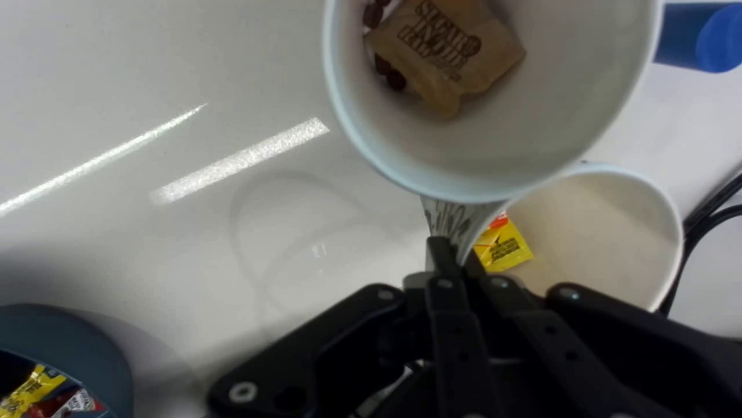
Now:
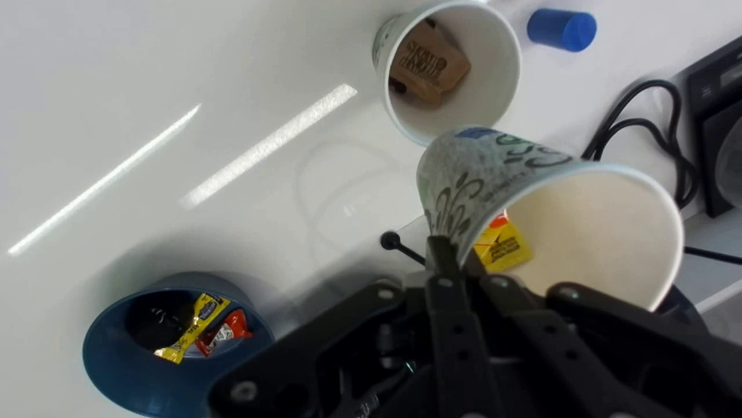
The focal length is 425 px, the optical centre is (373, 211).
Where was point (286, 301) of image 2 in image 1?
[185, 370]
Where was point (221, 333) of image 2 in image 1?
[76, 400]
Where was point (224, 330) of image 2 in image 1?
[81, 396]
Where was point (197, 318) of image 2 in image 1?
[40, 374]
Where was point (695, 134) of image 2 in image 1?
out of view
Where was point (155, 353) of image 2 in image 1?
out of view
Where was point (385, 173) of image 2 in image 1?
[357, 215]
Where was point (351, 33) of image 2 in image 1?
out of view
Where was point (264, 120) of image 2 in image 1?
[176, 97]
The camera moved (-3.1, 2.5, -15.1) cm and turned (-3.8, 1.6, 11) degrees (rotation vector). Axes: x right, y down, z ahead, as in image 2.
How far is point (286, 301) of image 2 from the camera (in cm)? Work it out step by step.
In image 1: (185, 370)
Lens distortion: small
Without the rotation = (185, 370) rotated by (3.8, -1.6, -11) degrees = (206, 374)
Disparity in x = 206 − 286 = -80 px
Pixels from centre = 206 − 373 = -167 px
Depth = (focal length × move right − pixels from centre × move ahead) ÷ disparity = (425 × (-3.1) − (-167) × (-15.1)) ÷ (-80) = (-1317.5 − 2521.7) ÷ (-80) = -3839.2 ÷ (-80) = 48.0 cm
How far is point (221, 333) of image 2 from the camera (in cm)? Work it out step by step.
In image 1: (76, 400)
Lens distortion: small
Without the rotation = (76, 400) rotated by (3.8, -1.6, -11) degrees = (106, 423)
Disparity in x = 106 − 221 = -115 px
Pixels from centre = 106 − 373 = -267 px
Depth = (focal length × move right − pixels from centre × move ahead) ÷ disparity = (425 × (-3.1) − (-267) × (-15.1)) ÷ (-115) = (-1317.5 − 4031.7) ÷ (-115) = -5349.2 ÷ (-115) = 46.5 cm
